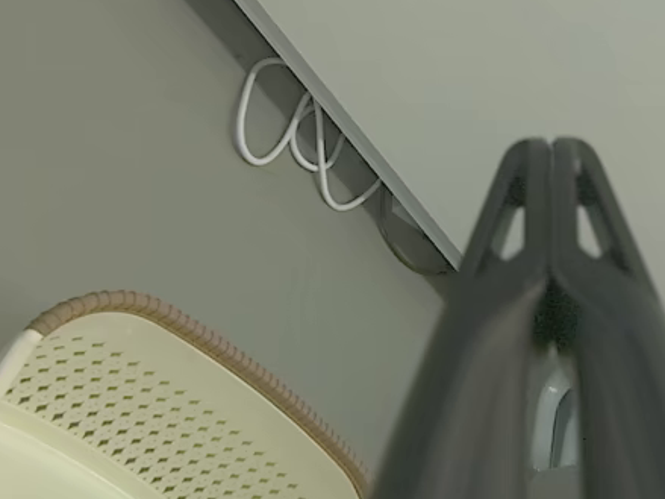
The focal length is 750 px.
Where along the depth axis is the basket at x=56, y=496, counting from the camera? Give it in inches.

~22.7 in.

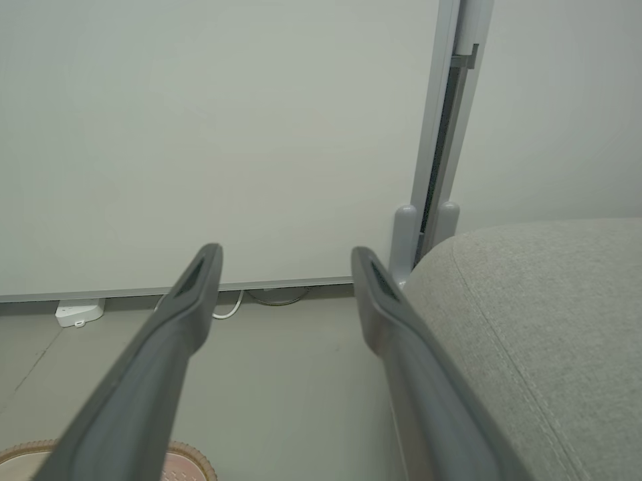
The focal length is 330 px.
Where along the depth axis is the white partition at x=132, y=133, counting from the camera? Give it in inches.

~19.3 in.

